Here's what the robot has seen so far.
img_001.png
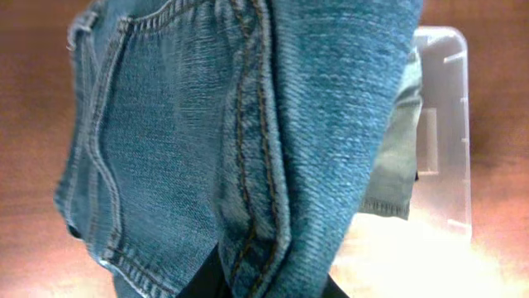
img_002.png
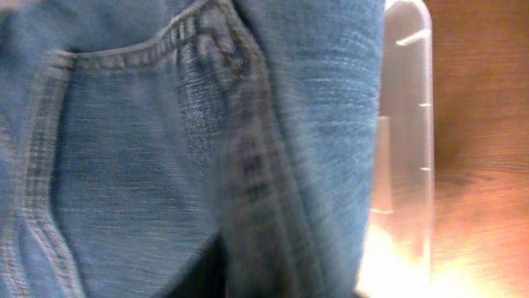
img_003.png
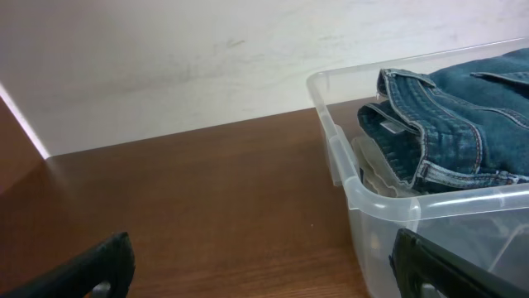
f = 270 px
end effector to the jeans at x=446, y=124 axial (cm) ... 12.3
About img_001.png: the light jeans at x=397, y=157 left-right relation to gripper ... right
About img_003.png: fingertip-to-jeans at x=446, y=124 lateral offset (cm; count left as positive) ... -14.1
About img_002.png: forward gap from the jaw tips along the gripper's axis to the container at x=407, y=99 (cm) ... 15.0
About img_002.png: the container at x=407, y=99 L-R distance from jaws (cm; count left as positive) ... -12.0
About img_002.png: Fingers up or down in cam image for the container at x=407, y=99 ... up
